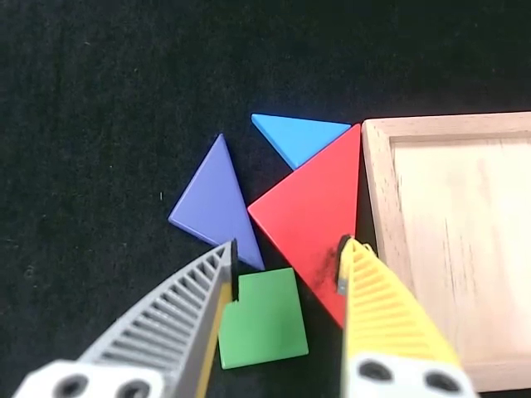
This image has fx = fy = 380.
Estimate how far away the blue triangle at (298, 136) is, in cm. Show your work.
Physical size ≈ 2.4 cm
Edge pixels: (295, 169), (301, 119)
Size in the image = √((301 − 295)² + (169 − 119)²) = 50 px
Distance from the camera = focal length × physical size ÷ size in the image = 380 × 2.4 ÷ 50 = 18.2 cm
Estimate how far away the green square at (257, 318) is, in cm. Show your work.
Physical size ≈ 3.4 cm
Edge pixels: (249, 274), (265, 361)
Size in the image = √((265 − 249)² + (361 − 274)²) = 88 px
Distance from the camera = focal length × physical size ÷ size in the image = 380 × 3.4 ÷ 88 = 14.7 cm
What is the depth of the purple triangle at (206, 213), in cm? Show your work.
Physical size ≈ 3.2 cm
Edge pixels: (173, 224), (243, 201)
Size in the image = √((243 − 173)² + (224 − 201)²) = 74 px
Distance from the camera = focal length × physical size ÷ size in the image = 380 × 3.2 ÷ 74 = 16.4 cm
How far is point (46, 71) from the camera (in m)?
0.193
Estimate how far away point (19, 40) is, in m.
0.197
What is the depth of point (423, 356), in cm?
8.0
